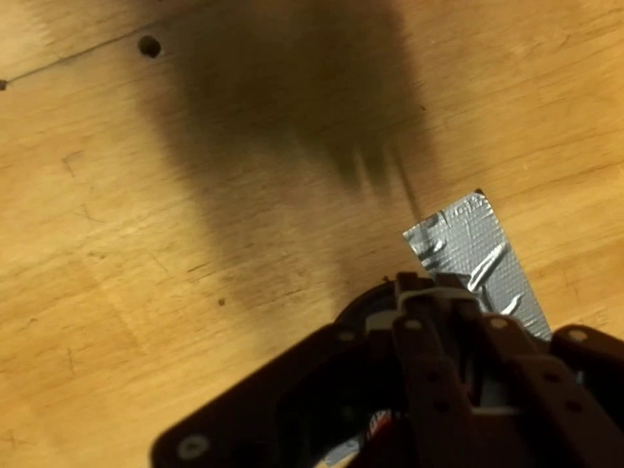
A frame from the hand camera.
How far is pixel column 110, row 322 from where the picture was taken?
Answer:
I'd say 26.7cm.
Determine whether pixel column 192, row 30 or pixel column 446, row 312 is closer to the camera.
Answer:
The nearer one is pixel column 446, row 312.
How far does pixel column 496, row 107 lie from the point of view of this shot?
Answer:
I'd estimate 23.2cm.
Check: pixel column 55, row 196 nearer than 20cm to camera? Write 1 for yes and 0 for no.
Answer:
0
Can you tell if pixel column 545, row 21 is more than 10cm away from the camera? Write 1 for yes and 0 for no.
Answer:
1
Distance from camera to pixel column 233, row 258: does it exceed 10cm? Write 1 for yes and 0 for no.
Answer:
1
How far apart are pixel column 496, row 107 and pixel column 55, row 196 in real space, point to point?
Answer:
approx 22.1cm
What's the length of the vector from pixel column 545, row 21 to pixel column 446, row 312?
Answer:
Best guess: 16.3cm.
